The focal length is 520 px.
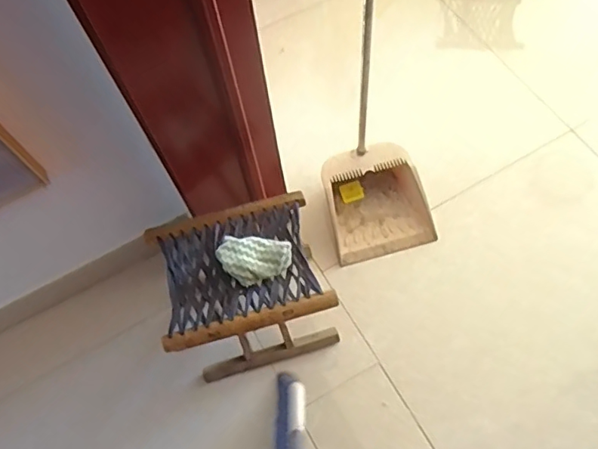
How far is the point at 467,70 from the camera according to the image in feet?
5.169

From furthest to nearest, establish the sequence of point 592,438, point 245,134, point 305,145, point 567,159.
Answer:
point 305,145 > point 567,159 > point 592,438 > point 245,134

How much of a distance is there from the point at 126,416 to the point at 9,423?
0.878 feet

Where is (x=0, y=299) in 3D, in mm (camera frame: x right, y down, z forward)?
(-695, 175, 1220)

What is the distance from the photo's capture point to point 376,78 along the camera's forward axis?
5.012 feet

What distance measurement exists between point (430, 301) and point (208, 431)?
1.991ft

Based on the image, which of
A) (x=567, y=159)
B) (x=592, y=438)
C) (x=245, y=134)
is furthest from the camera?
(x=567, y=159)

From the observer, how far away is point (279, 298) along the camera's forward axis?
0.971m

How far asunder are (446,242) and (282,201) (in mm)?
513

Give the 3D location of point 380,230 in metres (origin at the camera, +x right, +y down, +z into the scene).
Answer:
(0.212, 0.016, 1.344)

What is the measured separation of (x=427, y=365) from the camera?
1223 millimetres

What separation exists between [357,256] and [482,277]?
31.2 cm

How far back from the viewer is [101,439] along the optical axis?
1150 millimetres

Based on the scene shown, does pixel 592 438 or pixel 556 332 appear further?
pixel 556 332

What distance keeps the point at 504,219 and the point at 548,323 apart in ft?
0.996

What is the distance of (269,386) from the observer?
1217 millimetres

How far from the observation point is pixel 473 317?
1.227 m

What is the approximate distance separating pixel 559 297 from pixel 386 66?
0.797m

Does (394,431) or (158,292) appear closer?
(394,431)

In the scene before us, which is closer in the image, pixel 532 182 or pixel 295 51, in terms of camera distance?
pixel 532 182

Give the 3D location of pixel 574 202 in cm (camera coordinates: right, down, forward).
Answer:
(74.9, -5.9, 140.4)

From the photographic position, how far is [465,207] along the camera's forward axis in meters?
1.390

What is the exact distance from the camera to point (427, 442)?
3.673 feet
